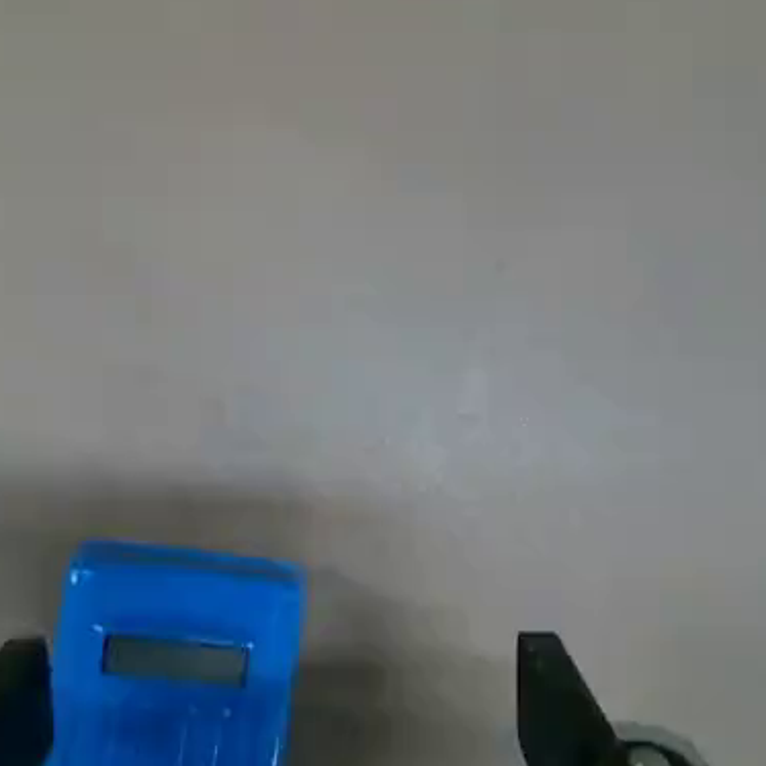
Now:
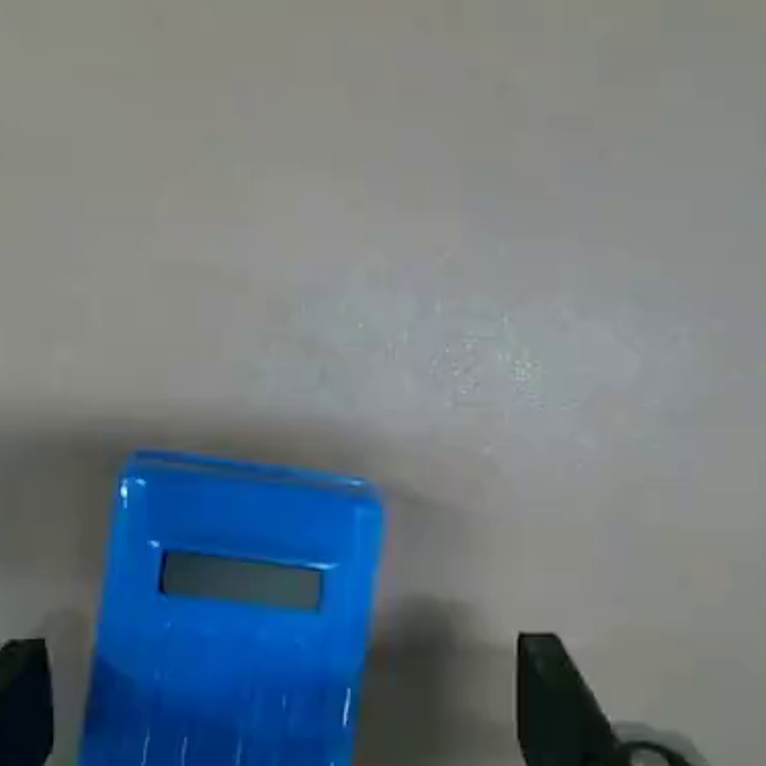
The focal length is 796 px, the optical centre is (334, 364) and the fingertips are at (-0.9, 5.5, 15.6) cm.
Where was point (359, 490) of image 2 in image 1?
[280, 575]
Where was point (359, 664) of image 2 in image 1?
[283, 722]
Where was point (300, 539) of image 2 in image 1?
[226, 621]
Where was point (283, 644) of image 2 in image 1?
[213, 706]
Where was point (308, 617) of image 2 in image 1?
[234, 688]
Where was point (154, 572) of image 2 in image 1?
[98, 653]
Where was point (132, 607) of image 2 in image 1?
[79, 677]
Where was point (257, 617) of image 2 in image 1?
[188, 689]
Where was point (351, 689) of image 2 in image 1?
[279, 737]
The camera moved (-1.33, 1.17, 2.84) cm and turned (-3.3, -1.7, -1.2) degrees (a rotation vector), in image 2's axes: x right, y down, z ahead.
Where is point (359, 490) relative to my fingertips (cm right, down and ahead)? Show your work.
Same point in image 1: (280, 575)
Lens distortion: small
Corrected for the turn = (280, 575) rotated by (3.3, 1.7, 1.2) degrees = (300, 525)
Parallax in x = 300 - 359 = -59 px
Pixels from centre = 300 - 334 = -34 px
Depth = (focal length * move right - pixels from centre * move ahead) / parallax = (796 * (-1.33) - (-34) * 2.84) / (-59) = (-1058.68 - (-96.56)) / (-59) = -962.12 / (-59) = 16.3 cm
Right of the camera = (x - centre x) * depth / focal length = (359 - 334) * 16.3 / 796 = 0.5 cm
Down from the camera = (y - centre y) * depth / focal length = (490 - 364) * 16.3 / 796 = 2.6 cm
Offset = (right, down, depth) - fingertips = (0.5, 2.6, 16.3) - (-0.9, 5.5, 15.6) = (1.4, -2.9, 0.7) cm
If I closed now, would that point be between the fingertips? no
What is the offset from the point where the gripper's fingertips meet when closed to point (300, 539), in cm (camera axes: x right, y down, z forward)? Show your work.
Same point in image 1: (226, 621)
Lens distortion: small
Corrected for the turn = (226, 621) rotated by (3.3, 1.7, 1.2) degrees = (247, 568)
Parallax in x = 247 - 300 = -53 px
Pixels from centre = 247 - 334 = -87 px
Depth = (focal length * move right - pixels from centre * move ahead) / parallax = (796 * (-1.33) - (-87) * 2.84) / (-53) = (-1058.68 - (-247.08)) / (-53) = -811.6 / (-53) = 15.3 cm
Right of the camera = (x - centre x) * depth / focal length = (300 - 334) * 15.3 / 796 = -0.7 cm
Down from the camera = (y - centre y) * depth / focal length = (539 - 364) * 15.3 / 796 = 3.4 cm
Offset = (right, down, depth) - fingertips = (-0.7, 3.4, 15.3) - (-0.9, 5.5, 15.6) = (0.2, -2.1, -0.3) cm
If I closed now, would that point be between the fingertips? no
